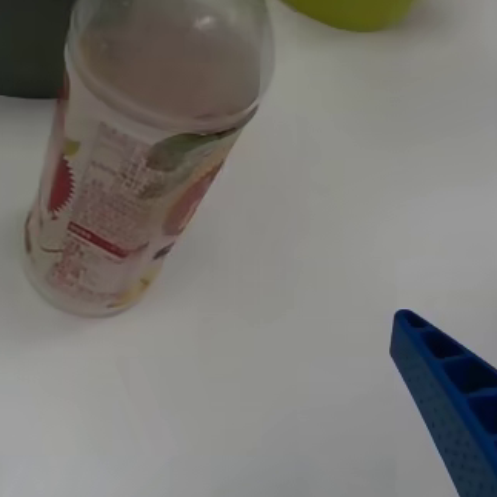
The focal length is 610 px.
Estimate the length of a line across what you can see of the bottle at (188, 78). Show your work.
Actual span ≈ 6.3 cm
Opposite edges: (65, 52), (262, 95)
Apparent span = √((262 - 65)² + (95 - 52)²) = 202 px
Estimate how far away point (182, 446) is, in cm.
26.4
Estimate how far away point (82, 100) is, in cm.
19.0
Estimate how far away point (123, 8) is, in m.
0.170
